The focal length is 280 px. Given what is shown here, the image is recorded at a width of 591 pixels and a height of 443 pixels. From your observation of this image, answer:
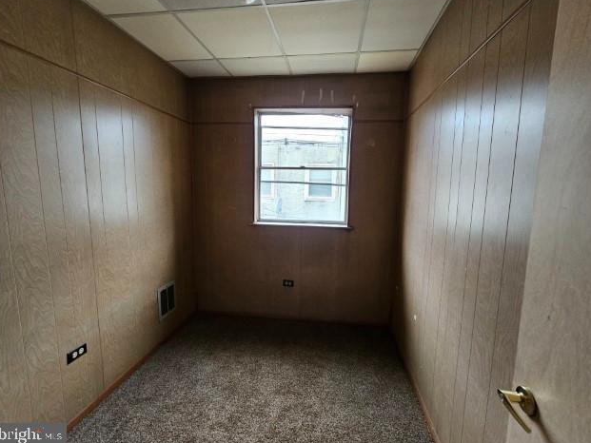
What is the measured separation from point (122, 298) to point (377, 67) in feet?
10.2

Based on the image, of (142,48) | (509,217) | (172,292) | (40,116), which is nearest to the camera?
(509,217)

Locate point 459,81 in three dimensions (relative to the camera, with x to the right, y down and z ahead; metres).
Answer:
(0.93, -0.80, 1.56)

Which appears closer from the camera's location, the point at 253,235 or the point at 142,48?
the point at 142,48

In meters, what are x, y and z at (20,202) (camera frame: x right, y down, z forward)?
(-1.45, -0.10, 1.47)

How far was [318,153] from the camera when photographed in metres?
3.16

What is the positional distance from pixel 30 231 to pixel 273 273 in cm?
220

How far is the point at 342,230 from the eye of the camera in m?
3.12

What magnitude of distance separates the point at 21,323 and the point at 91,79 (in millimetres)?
1568

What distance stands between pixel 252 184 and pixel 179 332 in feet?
5.92

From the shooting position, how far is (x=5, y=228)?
4.63 ft

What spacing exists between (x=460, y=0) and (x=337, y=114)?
5.14 feet

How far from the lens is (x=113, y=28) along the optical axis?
204 cm

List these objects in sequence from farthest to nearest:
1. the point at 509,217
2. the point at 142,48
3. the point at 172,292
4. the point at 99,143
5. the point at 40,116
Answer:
the point at 172,292
the point at 142,48
the point at 99,143
the point at 40,116
the point at 509,217

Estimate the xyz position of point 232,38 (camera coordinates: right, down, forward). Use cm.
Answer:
(-50, -147, 221)

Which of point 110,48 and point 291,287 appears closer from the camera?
point 110,48

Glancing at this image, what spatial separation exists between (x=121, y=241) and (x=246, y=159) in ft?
4.98

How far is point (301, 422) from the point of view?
190 centimetres

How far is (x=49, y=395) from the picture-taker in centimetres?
168

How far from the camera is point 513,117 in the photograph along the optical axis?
1064 millimetres

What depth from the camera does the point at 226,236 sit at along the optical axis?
330cm

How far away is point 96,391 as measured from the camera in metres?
2.03
